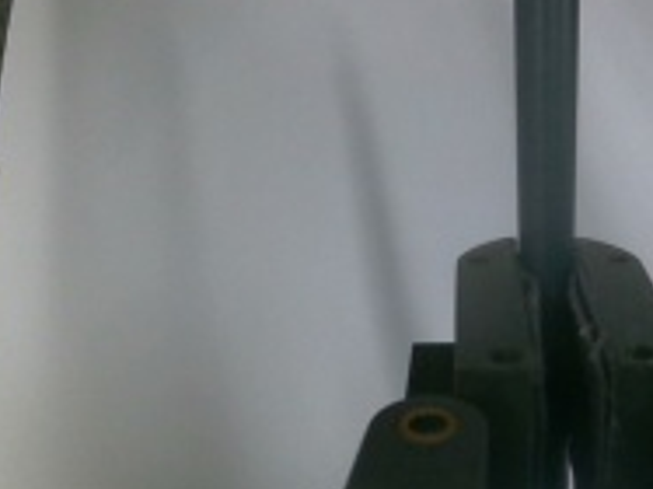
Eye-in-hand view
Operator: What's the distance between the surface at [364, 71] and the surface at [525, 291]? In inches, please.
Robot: approximately 6.0 in
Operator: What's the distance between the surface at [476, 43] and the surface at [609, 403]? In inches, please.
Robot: approximately 6.8 in
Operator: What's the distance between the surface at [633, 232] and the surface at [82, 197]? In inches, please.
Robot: approximately 5.7 in
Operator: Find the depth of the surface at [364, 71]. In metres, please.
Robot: approximately 0.225 m
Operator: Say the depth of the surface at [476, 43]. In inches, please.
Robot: approximately 8.8 in
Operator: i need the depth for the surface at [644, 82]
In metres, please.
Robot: approximately 0.206 m
